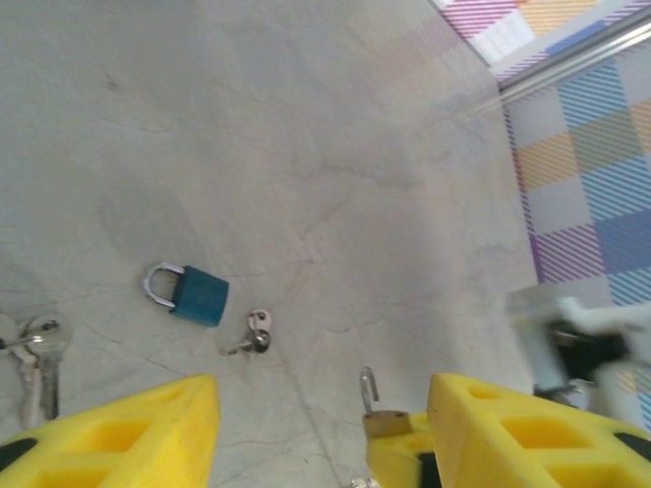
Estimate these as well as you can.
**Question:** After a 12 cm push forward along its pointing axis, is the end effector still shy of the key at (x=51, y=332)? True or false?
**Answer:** false

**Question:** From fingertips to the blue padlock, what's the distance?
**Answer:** 11.7 cm

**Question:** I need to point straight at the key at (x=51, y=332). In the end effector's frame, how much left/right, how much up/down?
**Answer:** left by 10.7 cm; down by 2.7 cm

